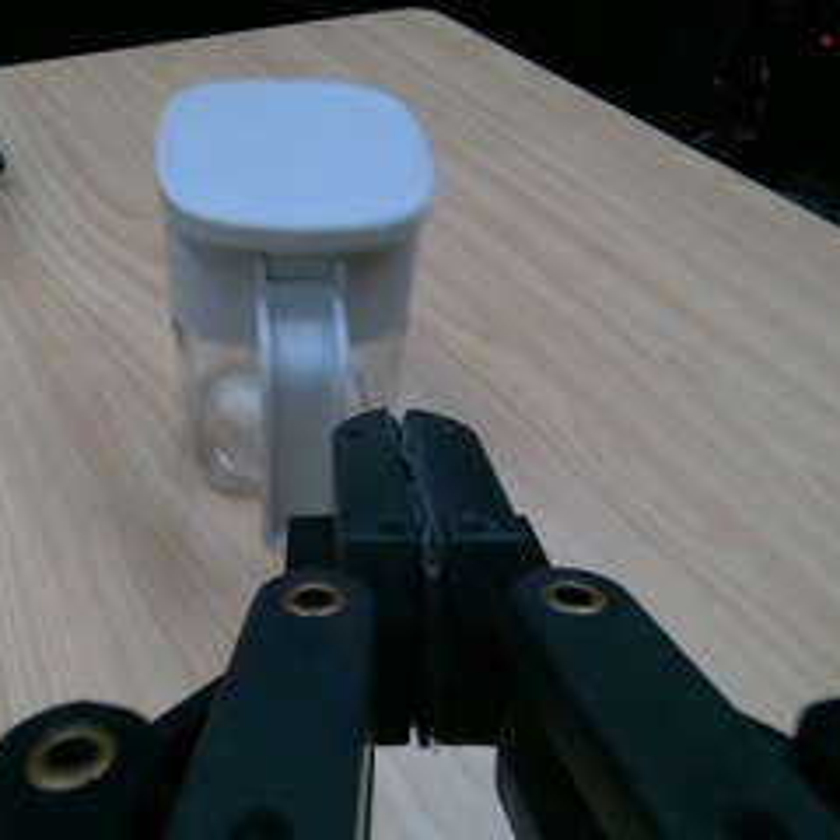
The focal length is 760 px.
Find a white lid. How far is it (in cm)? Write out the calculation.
Location: (292, 155)
Edges: (159, 166), (432, 166)
Size in pixels = 432 - 159 = 273 px
Physical size ~ 6.9 cm
Distance = focal length * physical size / size in pixels = 760 * 6.9 / 273 = 19.2 cm
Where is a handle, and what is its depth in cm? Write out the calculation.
Location: (302, 281)
Edges: (260, 401), (344, 398)
Size in pixels = sqrt((344 - 260)**2 + (401 - 398)**2) = 84 px
Physical size ~ 2.0 cm
Distance = focal length * physical size / size in pixels = 760 * 2.0 / 84 = 18.1 cm
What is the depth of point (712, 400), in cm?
31.9
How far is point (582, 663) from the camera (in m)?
0.061
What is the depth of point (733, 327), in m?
0.357
